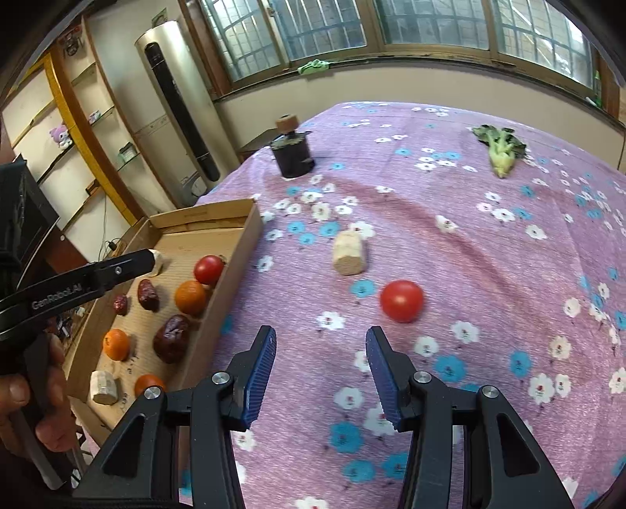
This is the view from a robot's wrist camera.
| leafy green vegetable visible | Yes. |
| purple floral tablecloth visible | Yes. |
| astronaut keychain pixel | No astronaut keychain in view. |
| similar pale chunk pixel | (x=349, y=257) |
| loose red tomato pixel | (x=402, y=300) |
